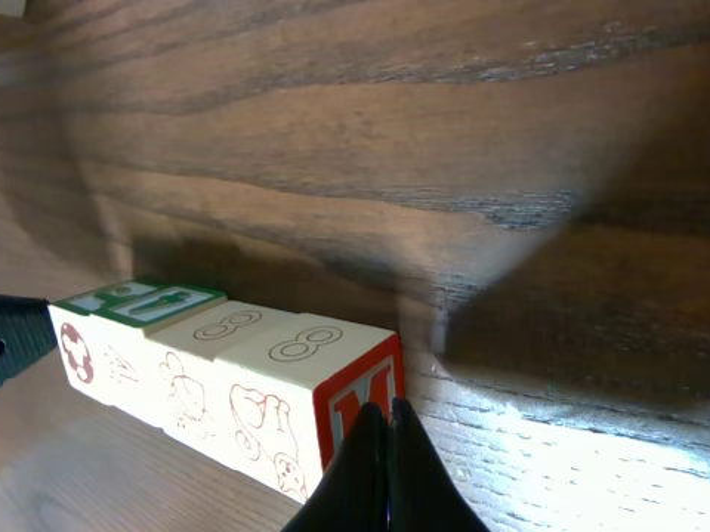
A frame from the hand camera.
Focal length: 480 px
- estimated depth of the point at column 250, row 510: 17.8 cm.
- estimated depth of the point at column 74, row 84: 17.2 cm.
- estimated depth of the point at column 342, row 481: 6.5 cm.
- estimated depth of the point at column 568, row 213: 8.1 cm.
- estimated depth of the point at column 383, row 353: 10.6 cm.
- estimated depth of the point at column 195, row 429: 12.0 cm.
